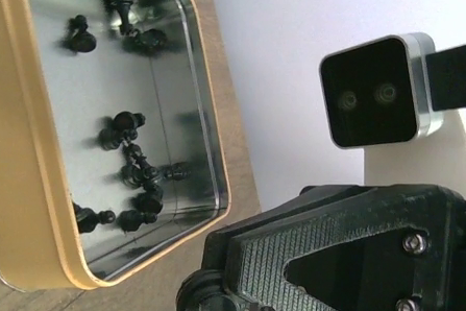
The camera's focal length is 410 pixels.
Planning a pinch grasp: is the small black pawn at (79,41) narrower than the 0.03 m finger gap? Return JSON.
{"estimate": true}
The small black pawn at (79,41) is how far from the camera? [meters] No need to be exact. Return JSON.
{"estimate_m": 0.26}
